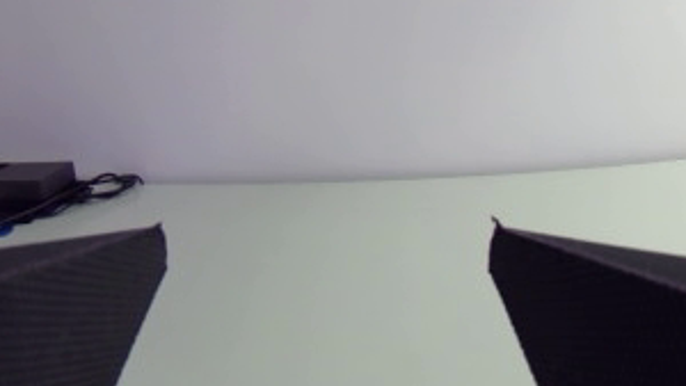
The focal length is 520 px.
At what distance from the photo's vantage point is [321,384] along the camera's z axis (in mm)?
362

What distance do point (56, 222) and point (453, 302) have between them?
1.811ft

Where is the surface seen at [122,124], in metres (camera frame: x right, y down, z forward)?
(-0.366, -0.105, 0.803)

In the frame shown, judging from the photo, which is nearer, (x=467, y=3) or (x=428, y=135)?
(x=467, y=3)

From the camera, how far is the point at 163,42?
2.462 feet

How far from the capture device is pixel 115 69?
769 millimetres

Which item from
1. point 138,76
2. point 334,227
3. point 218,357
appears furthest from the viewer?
point 138,76

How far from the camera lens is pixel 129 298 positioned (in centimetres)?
8.9

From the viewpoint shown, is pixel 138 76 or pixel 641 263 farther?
pixel 138 76

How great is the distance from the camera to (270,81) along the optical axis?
76.6 cm

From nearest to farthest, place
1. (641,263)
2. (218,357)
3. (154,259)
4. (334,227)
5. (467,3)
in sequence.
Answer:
1. (641,263)
2. (154,259)
3. (218,357)
4. (334,227)
5. (467,3)

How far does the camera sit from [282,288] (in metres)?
0.501

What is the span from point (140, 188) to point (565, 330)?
0.816m

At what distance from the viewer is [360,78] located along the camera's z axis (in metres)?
0.759

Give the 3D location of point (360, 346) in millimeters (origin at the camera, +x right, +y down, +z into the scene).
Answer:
(14, 124, 406)

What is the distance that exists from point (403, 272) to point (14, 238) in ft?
1.676

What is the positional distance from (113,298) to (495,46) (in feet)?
2.424

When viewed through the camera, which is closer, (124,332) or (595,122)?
(124,332)

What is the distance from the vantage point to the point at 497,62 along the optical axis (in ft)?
2.425

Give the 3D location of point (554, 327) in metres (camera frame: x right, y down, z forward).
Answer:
(0.038, 0.026, 0.087)

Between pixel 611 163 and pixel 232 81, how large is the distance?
63.1 centimetres

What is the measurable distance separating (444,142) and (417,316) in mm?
402

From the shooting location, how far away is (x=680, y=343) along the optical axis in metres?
0.054
